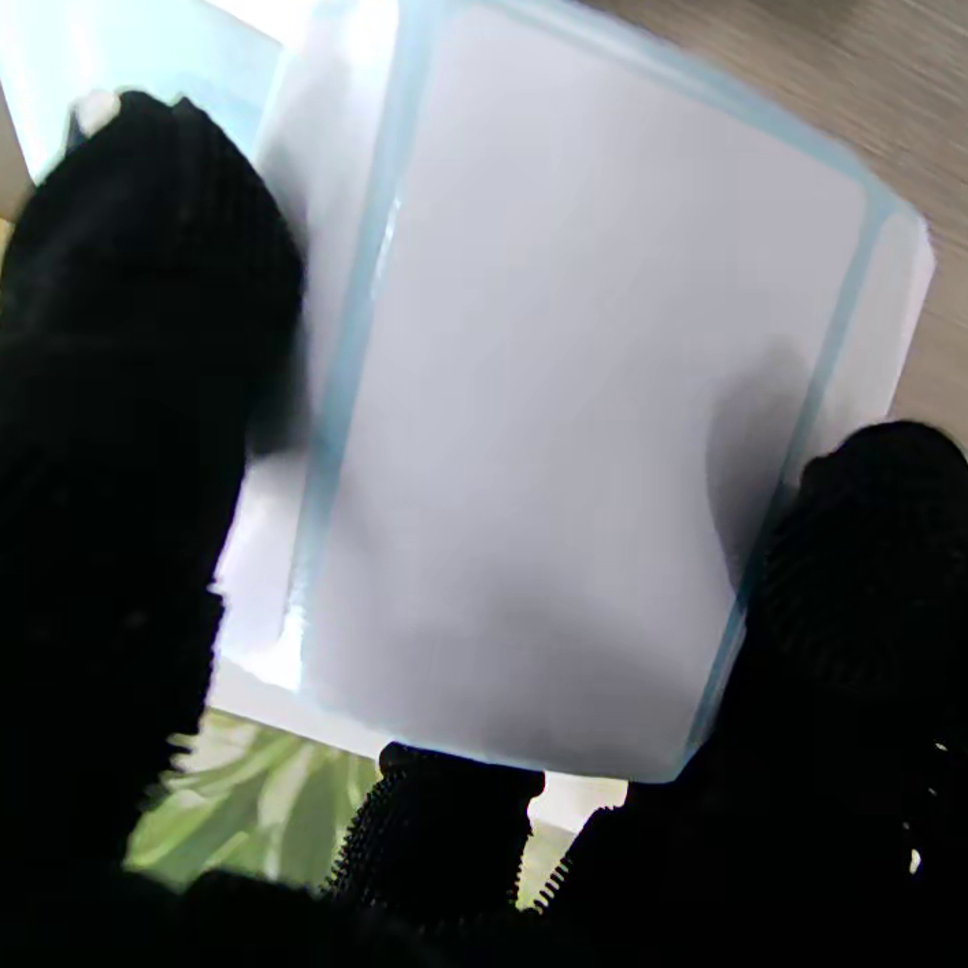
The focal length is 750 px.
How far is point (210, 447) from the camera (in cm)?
6.8
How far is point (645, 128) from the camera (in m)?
0.077
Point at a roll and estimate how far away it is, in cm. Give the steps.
Position in the image: (570, 434)
Endpoints: (365, 727), (669, 45)
Apparent size = sqrt((669 - 365)^2 + (727 - 45)^2) = 747 px
True size: about 8.3 cm
Distance = focal length * true size / apparent size = 750 * 8.3 / 747 = 8.3 cm
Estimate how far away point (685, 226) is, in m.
0.081
